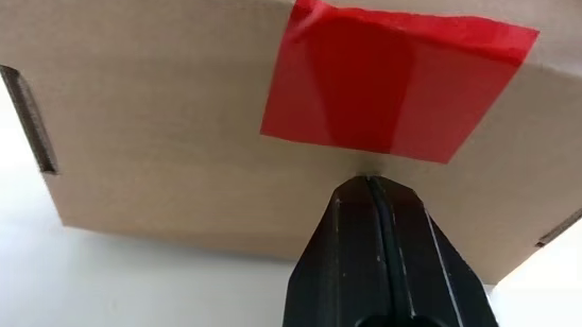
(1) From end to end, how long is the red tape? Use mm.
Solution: It's 40 mm long.
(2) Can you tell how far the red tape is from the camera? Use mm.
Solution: It's about 73 mm away.
